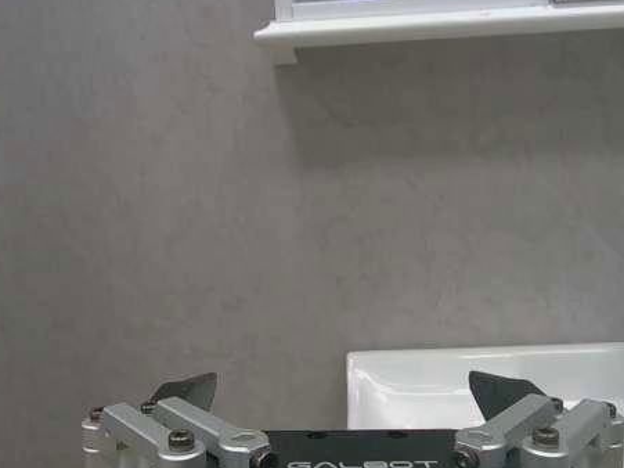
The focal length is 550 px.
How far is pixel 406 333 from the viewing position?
0.703 meters

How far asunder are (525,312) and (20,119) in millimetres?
690

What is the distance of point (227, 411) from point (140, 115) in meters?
0.406

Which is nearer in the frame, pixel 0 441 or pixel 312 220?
pixel 312 220

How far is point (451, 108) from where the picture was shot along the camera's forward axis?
26.04 inches

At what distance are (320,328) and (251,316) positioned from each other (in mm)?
92

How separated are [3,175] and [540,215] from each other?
0.687m

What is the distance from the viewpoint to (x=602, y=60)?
2.108 ft

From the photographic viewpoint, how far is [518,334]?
2.274 feet

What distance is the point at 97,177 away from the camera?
70.4 cm

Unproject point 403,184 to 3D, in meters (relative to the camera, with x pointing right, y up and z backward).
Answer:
(0.113, 0.060, -0.677)

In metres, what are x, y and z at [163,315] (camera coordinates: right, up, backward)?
(-0.197, -0.108, -0.723)

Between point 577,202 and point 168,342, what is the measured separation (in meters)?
0.554

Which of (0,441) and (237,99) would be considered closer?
(237,99)

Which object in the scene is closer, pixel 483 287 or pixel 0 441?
pixel 483 287

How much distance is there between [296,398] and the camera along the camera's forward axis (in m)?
0.725

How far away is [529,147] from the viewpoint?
661 mm

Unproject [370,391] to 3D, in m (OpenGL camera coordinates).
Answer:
(0.071, -0.192, -0.657)

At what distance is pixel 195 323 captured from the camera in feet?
2.365

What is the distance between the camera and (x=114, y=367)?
2.421 feet

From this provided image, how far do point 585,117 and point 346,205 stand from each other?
305 millimetres
